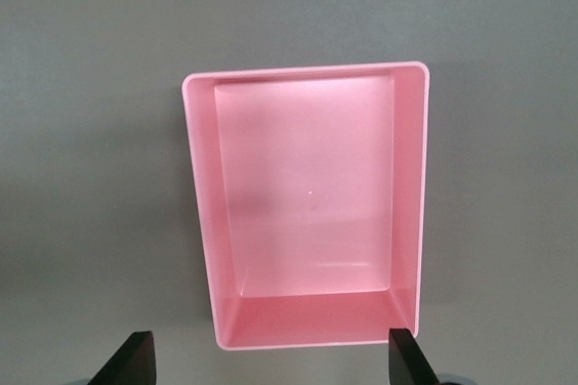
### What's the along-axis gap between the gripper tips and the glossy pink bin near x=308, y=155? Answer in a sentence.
The forward offset of the glossy pink bin near x=308, y=155 from the gripper's fingertips along the tool axis is 0.351 m.

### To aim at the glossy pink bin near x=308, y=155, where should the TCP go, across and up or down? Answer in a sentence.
To center the glossy pink bin near x=308, y=155 on the tool axis, the gripper moves 0.027 m to the right and 0.067 m up.

